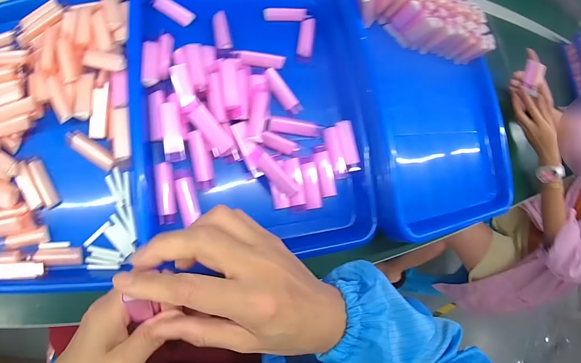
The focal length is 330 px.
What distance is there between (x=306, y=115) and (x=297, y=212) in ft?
0.35

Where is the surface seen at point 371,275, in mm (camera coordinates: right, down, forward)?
(69, 79, 263)

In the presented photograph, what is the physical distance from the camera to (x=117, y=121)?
0.28 m

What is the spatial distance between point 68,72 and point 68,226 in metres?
0.15

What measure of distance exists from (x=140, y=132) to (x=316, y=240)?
0.21m

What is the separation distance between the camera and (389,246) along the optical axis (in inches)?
15.26

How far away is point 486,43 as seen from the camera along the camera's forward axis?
0.39 meters

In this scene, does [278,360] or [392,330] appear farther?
[278,360]

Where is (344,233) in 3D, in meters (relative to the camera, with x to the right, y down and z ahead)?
(0.061, 0.058, 0.361)

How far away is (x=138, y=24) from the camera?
28.4cm

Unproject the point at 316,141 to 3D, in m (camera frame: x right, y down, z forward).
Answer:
(0.030, -0.045, 0.371)

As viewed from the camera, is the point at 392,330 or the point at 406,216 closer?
the point at 392,330

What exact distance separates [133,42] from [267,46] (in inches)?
6.00

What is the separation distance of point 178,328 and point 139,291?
0.04 metres

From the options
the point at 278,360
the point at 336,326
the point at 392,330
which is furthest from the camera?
the point at 278,360

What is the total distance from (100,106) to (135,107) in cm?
3.8

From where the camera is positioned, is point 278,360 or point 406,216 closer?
point 278,360

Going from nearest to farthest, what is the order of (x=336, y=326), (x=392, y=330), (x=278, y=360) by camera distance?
1. (x=336, y=326)
2. (x=392, y=330)
3. (x=278, y=360)

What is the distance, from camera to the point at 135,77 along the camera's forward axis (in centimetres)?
27.8

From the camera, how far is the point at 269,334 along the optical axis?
17.9 centimetres

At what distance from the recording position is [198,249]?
17.8cm

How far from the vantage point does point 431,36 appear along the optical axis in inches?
14.33

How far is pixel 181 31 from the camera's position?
31.9cm
